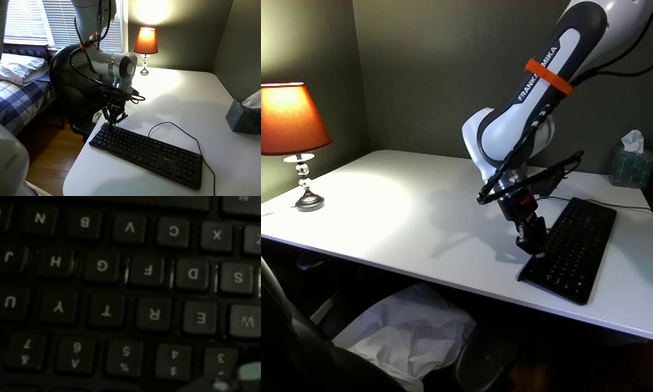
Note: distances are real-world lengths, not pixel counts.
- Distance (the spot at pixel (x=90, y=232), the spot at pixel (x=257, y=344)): 3 in
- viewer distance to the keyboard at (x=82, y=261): 8 in
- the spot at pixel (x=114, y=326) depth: 7 in
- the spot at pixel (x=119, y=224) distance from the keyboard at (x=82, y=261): 1 in
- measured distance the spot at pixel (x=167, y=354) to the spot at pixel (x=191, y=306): 1 in
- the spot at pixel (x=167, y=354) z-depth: 7 in
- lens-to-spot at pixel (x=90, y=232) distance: 8 in
